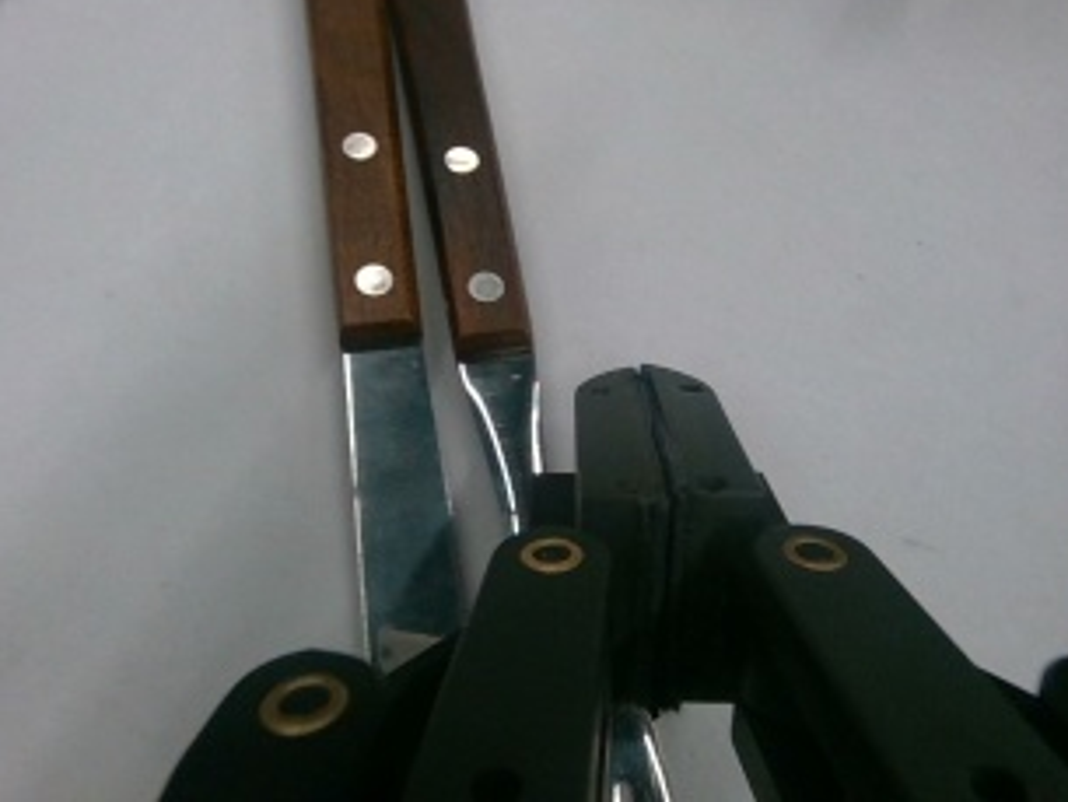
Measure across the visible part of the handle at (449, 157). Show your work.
Actual span ≈ 1.3 cm
Endpoints: (423, 163), (495, 149)
Apparent span = sqrt((495 - 423)^2 + (163 - 149)^2) = 73 px
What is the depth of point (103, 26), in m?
0.15
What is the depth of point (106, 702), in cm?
10.4
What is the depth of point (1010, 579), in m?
0.12
